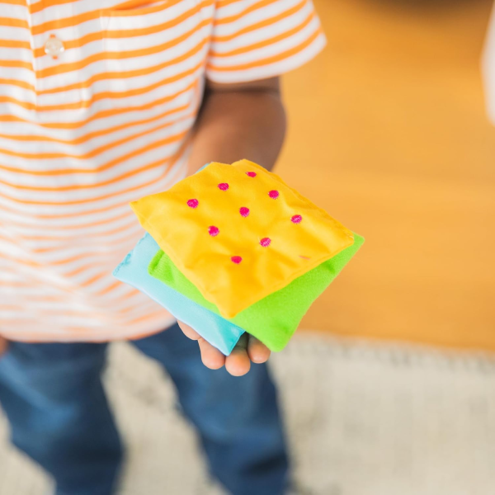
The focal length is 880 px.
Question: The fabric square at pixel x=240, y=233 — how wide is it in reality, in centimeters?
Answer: 9.5 centimeters

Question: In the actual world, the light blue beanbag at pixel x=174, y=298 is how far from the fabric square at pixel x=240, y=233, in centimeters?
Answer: 6.0 centimeters

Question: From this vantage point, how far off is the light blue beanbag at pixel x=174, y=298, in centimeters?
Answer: 55.0 centimeters

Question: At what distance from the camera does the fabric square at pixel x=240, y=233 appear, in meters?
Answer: 0.535 meters

